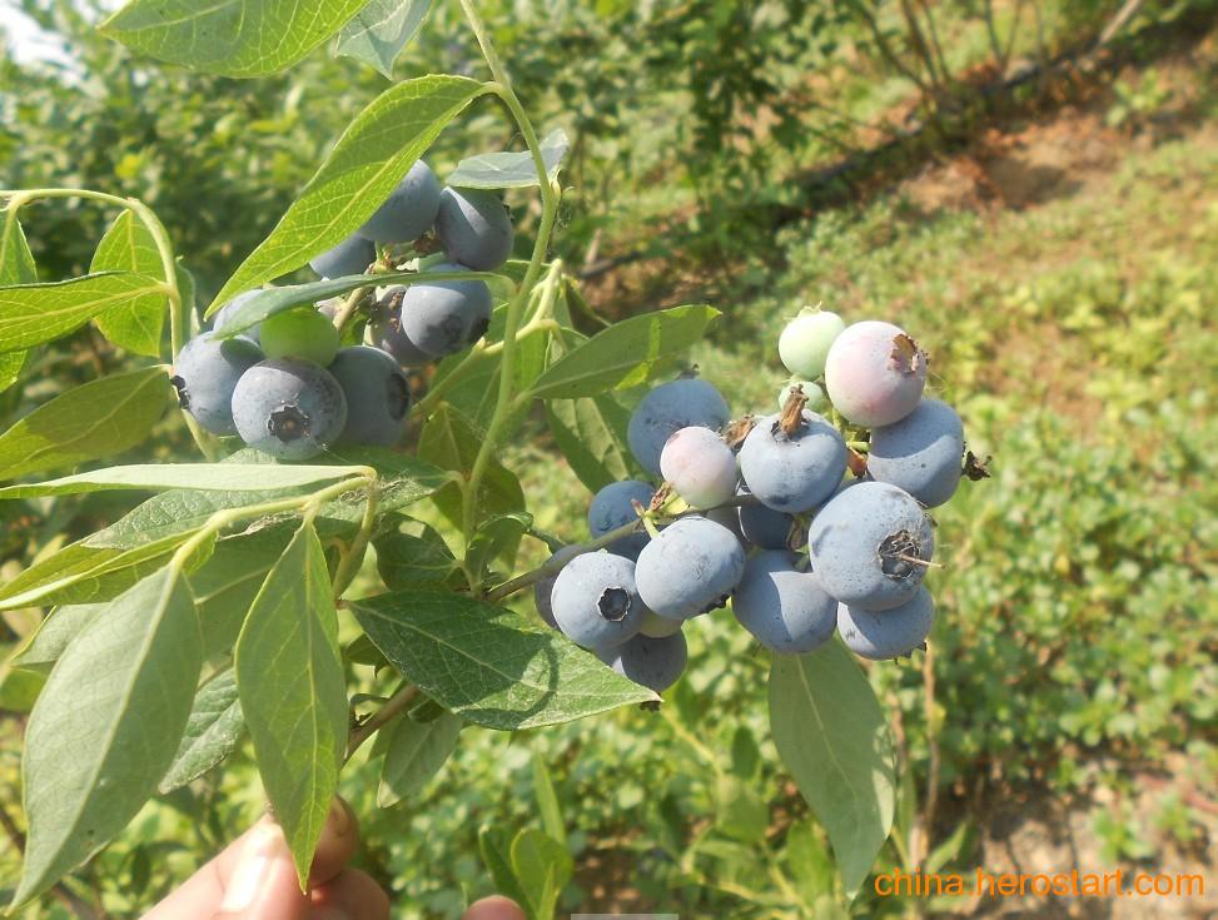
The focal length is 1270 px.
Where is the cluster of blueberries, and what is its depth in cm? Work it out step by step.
Position in the image: (771, 512)
Edges: (565, 632), (948, 407)
Size in pixels = √((948 − 565)² + (632 − 407)²) = 444 px
True size ≈ 6.2 cm
Distance from the camera = focal length × true size ÷ size in pixels = 1270 × 6.2 ÷ 444 = 17.7 cm
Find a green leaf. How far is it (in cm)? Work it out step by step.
Position in the image: (296, 692)
Edges: (298, 530), (301, 885)
Size in pixels = √((301 − 298)² + (885 − 530)²) = 355 px
True size ≈ 4.5 cm
Distance from the camera = focal length × true size ÷ size in pixels = 1270 × 4.5 ÷ 355 = 16.1 cm
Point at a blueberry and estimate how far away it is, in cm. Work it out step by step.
Position in the image: (871, 546)
Edges: (861, 607), (881, 482)
Size in pixels = √((881 − 861)² + (607 − 482)²) = 127 px
True size ≈ 1.7 cm
Distance from the camera = focal length × true size ÷ size in pixels = 1270 × 1.7 ÷ 127 = 17.0 cm
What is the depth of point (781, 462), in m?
0.170
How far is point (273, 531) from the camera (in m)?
0.179
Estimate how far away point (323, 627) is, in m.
0.161
